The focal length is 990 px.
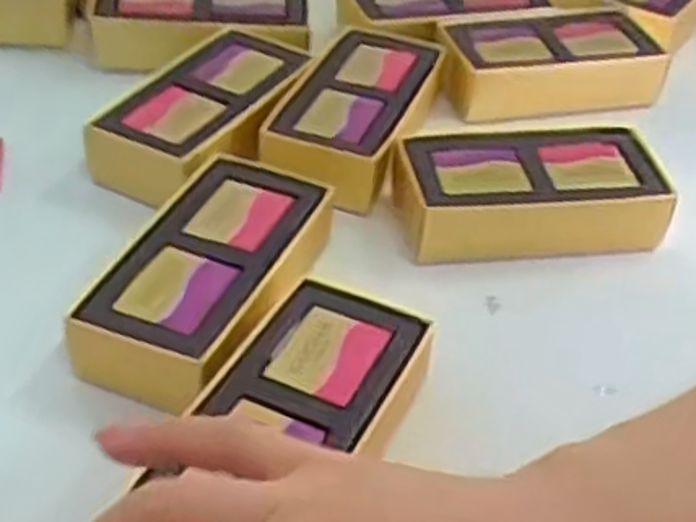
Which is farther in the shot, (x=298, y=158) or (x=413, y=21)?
(x=413, y=21)

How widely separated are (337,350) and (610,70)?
262 millimetres

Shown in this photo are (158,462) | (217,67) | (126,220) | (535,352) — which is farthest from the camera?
(217,67)

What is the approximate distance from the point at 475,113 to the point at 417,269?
0.422ft

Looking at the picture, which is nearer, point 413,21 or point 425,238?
point 425,238

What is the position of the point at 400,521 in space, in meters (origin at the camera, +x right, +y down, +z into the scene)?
(0.013, 0.063, 0.240)

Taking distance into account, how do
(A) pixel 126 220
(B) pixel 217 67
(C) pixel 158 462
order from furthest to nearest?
(B) pixel 217 67
(A) pixel 126 220
(C) pixel 158 462

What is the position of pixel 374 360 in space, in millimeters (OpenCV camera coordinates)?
(9, 35, 345)

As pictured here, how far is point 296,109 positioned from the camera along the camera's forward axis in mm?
466

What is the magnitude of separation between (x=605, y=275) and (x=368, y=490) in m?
0.22

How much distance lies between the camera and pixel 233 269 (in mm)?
371

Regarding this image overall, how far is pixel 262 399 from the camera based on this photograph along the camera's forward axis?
0.33m

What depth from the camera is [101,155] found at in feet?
1.44

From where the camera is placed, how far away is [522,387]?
0.40 m

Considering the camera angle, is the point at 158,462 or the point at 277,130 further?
the point at 277,130

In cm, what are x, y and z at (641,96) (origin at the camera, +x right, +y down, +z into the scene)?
(16.0, -8.9, 53.6)

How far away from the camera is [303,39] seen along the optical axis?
1.667ft

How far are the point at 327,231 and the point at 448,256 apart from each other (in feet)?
0.18

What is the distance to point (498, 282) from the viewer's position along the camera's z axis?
42.2 cm

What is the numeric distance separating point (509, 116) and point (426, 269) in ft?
0.44

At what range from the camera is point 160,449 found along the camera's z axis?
0.888 feet

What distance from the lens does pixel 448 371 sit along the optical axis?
402 millimetres

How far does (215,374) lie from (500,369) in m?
0.13
